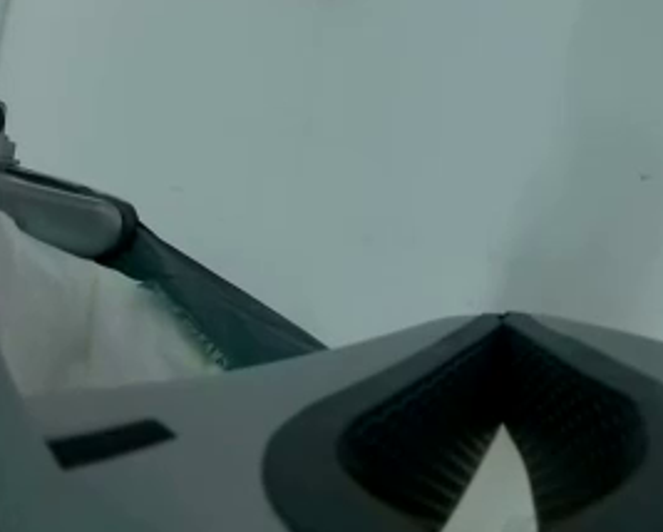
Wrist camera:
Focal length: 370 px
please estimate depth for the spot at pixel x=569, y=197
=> approximately 33.2 centimetres
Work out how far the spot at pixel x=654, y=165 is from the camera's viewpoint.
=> approximately 23.7 centimetres
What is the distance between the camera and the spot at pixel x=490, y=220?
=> approximately 44.8 centimetres
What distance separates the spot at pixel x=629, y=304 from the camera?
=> approximately 29.4 centimetres
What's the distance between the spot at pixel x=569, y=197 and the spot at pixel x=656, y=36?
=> approximately 19.0 centimetres
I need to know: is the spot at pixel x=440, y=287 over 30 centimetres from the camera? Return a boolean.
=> true
